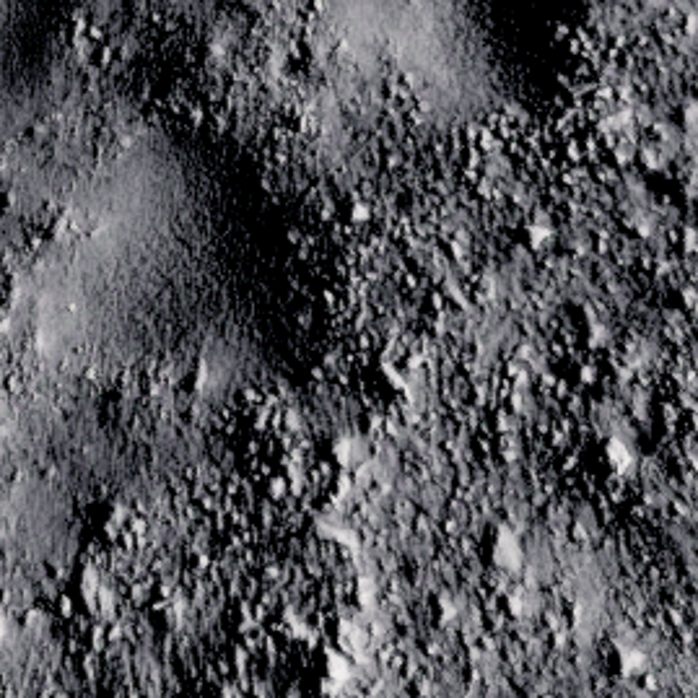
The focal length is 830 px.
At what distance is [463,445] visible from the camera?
7.94 feet

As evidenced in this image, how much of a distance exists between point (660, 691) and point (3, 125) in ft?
8.88

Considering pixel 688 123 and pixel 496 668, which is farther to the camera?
pixel 688 123

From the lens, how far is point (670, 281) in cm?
243

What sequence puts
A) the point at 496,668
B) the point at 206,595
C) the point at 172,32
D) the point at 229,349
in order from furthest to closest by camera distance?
the point at 172,32 → the point at 229,349 → the point at 206,595 → the point at 496,668

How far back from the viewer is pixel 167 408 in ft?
8.50

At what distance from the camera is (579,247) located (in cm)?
250

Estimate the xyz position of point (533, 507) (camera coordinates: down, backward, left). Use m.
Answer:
(0.37, -2.35, -0.43)

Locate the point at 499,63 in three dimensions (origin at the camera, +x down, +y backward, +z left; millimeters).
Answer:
(-913, -2678, -455)

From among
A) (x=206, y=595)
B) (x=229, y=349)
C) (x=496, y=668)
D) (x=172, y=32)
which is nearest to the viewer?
(x=496, y=668)

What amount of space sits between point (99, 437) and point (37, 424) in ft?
0.79

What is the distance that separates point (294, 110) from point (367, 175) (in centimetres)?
36

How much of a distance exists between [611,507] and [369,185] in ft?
3.59

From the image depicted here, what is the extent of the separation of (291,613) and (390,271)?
1.00 m

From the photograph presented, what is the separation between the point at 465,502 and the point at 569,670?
0.42 meters

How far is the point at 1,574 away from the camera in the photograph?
8.39 feet

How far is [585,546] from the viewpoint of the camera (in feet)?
7.59

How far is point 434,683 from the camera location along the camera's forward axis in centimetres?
229

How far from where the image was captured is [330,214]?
2.65 metres

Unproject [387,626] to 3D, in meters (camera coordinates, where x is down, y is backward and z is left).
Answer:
(0.69, -2.34, -0.07)

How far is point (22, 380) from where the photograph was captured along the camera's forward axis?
2.71m

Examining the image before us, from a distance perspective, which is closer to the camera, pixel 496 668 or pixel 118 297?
pixel 496 668

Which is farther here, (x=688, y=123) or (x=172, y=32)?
(x=172, y=32)
